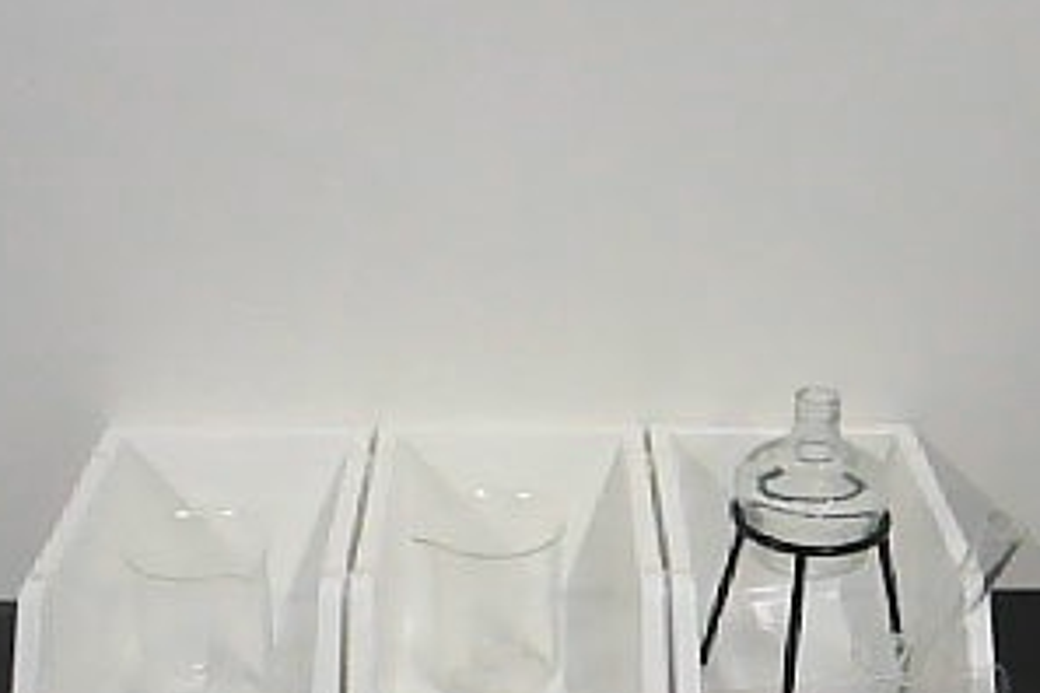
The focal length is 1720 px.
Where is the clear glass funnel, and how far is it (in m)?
(950, 551), 0.885 m
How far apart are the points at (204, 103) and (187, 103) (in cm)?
0.9
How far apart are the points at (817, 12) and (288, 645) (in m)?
0.457
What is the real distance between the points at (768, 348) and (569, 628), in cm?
19.8
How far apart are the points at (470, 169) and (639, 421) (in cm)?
17.6
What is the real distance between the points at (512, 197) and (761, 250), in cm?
14.2
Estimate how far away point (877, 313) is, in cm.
98.0
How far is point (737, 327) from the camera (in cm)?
98.3
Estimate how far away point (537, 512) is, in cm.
100.8
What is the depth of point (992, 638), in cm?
82.7
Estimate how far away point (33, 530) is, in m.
1.025
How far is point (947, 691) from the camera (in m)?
0.845
